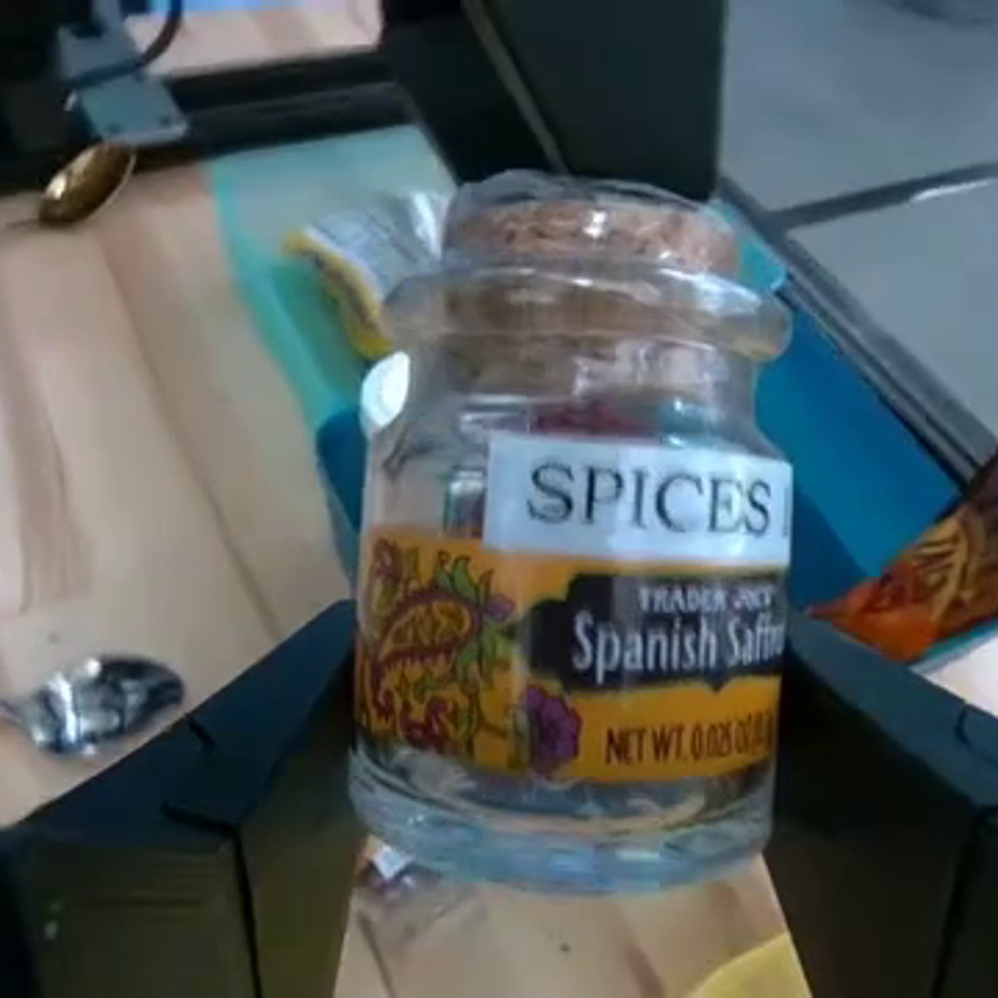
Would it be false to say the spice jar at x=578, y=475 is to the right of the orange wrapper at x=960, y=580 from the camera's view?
Yes.

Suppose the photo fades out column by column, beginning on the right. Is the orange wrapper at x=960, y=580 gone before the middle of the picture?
Yes.

